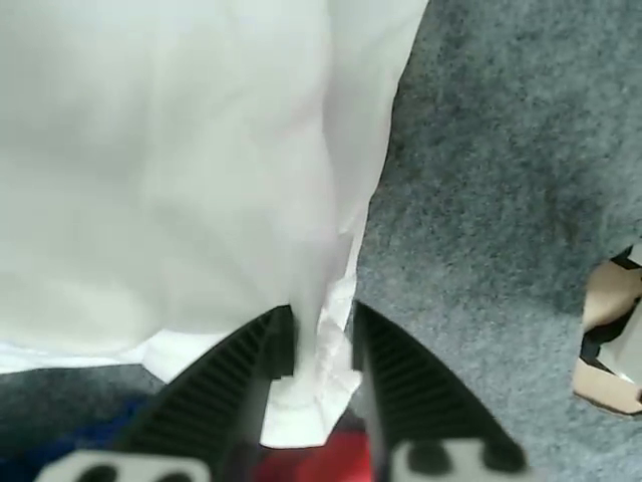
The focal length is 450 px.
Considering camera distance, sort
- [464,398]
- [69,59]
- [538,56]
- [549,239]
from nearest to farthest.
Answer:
[464,398], [69,59], [538,56], [549,239]

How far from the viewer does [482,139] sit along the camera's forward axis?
0.158 m

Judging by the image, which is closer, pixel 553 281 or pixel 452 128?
pixel 452 128

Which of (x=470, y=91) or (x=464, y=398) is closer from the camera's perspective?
(x=464, y=398)

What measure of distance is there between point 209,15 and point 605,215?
165 millimetres

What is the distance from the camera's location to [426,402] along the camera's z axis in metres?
0.089

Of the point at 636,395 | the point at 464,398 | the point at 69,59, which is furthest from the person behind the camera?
the point at 636,395

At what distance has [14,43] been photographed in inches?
4.60

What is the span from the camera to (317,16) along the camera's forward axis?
123 millimetres

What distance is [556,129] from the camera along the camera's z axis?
0.534 ft

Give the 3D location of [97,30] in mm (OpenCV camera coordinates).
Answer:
(-58, -55, 119)

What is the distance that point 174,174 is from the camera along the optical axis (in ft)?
0.443

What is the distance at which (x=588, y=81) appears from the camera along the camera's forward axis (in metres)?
0.158

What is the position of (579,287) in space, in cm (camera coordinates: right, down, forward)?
(11.3, 2.0, 19.7)

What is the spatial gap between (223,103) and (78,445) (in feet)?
0.443

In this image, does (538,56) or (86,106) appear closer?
(86,106)

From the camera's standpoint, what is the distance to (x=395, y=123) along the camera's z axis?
150 millimetres

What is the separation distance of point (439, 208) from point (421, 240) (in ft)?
0.045

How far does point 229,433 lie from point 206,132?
3.29 inches

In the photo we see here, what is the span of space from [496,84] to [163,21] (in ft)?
0.344

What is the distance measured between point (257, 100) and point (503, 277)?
122mm

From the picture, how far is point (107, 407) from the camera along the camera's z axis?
0.171 m

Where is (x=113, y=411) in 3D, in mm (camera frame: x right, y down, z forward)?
(-78, 64, 172)
